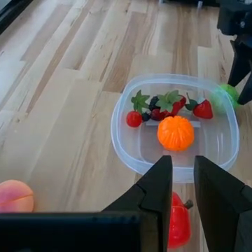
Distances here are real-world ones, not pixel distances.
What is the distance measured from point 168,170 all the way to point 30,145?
30.2 centimetres

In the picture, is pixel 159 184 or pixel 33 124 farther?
pixel 33 124

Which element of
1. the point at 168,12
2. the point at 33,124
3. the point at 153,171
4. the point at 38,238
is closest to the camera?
the point at 38,238

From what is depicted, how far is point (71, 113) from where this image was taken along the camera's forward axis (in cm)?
38.1

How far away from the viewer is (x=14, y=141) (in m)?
0.35

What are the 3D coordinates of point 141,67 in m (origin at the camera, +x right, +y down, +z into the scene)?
(0.031, -0.114, 0.446)

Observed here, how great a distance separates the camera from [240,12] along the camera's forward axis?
0.24 meters

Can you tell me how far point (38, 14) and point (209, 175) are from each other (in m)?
0.60

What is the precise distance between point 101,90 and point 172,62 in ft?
0.52

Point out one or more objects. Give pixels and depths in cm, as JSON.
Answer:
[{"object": "small red tomato", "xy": [134, 119], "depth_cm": 34.6}]

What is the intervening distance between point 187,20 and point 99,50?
249 millimetres

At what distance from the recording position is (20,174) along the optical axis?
0.32 m

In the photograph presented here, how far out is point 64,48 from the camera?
48.5 cm

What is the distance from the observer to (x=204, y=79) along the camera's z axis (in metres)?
0.42

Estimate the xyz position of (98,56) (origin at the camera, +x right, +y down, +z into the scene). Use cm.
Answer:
(-5.2, -13.9, 46.8)

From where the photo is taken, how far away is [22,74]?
439mm

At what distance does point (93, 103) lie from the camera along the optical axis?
0.39 meters

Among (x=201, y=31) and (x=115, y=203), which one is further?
(x=201, y=31)
